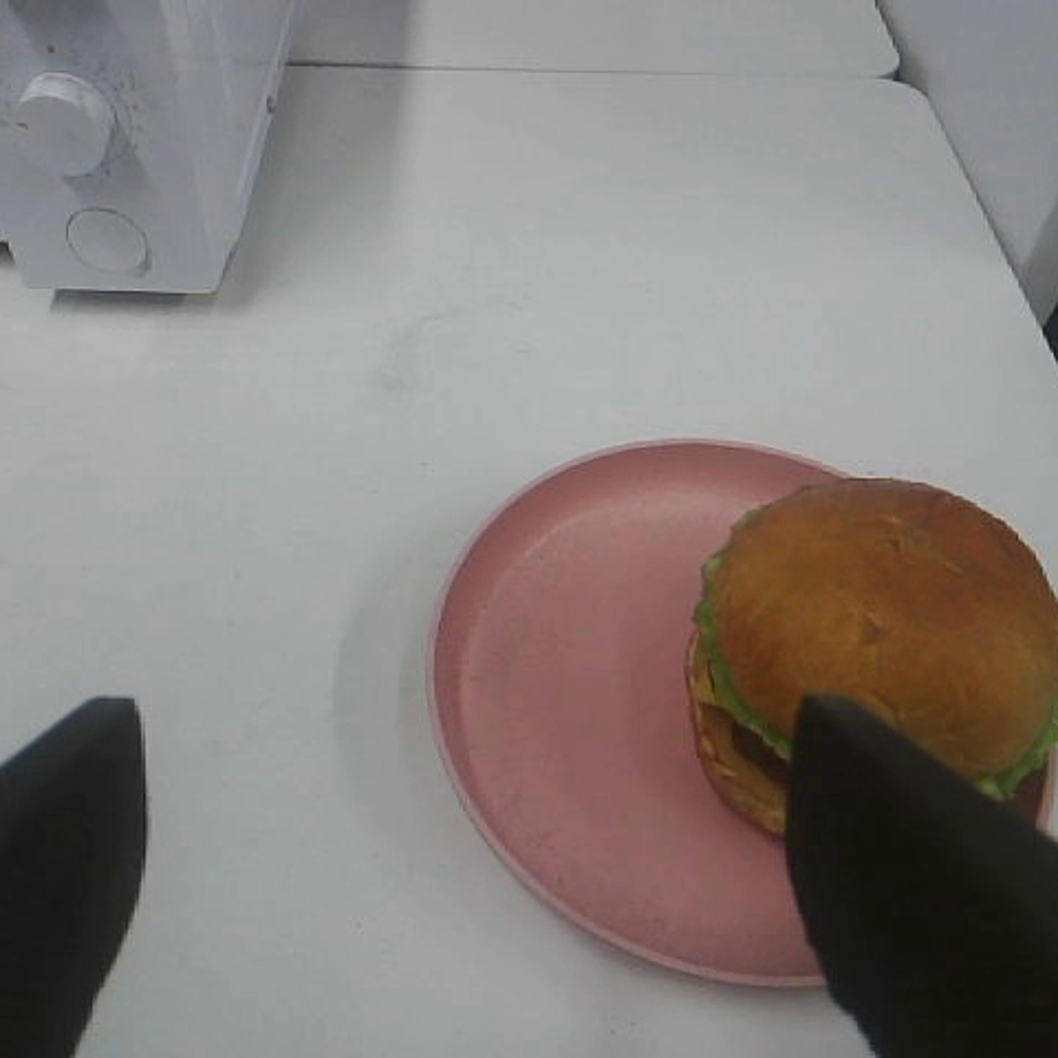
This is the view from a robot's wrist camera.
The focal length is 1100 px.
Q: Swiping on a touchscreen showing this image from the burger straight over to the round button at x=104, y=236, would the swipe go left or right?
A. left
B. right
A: A. left
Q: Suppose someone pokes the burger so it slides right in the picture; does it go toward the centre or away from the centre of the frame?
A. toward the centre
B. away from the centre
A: B. away from the centre
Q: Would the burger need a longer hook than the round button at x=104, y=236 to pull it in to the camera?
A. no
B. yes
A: A. no
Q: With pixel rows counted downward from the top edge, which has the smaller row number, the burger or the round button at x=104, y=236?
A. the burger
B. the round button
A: B. the round button
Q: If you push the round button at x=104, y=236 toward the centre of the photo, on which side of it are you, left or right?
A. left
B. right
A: A. left
